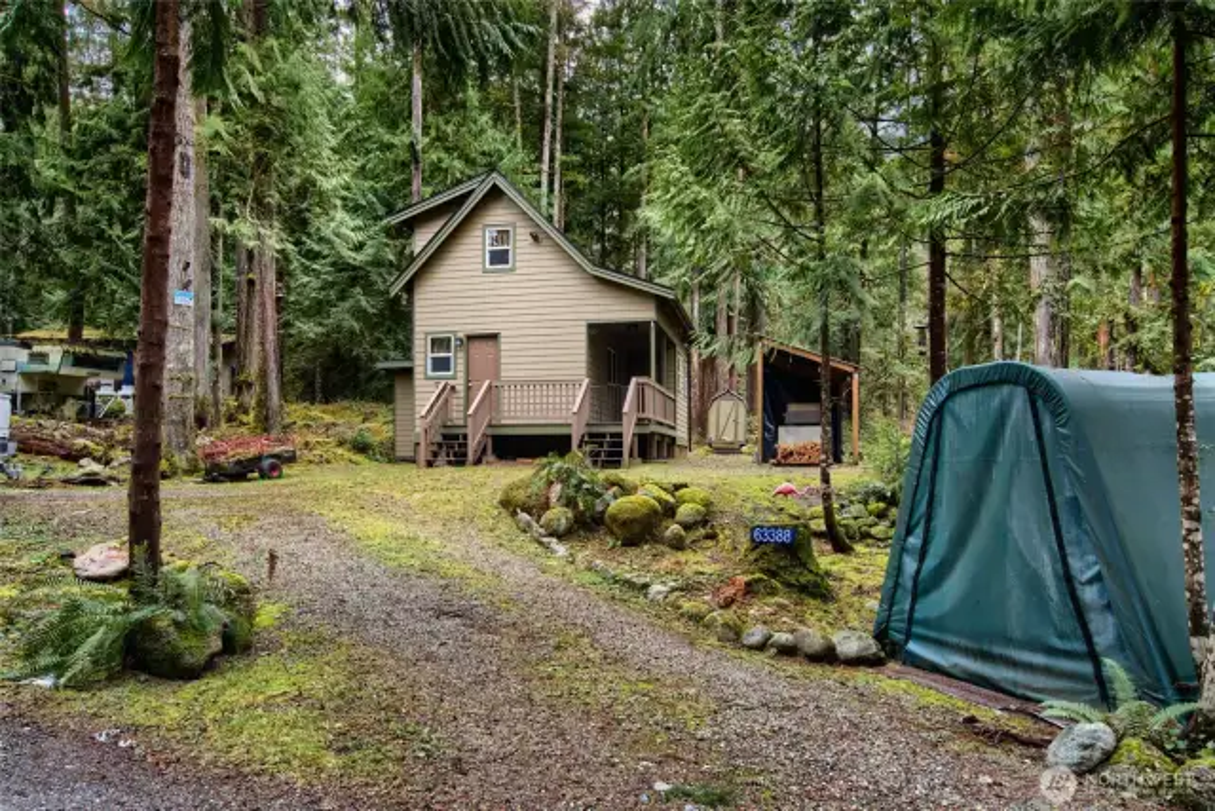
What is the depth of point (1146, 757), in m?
3.561
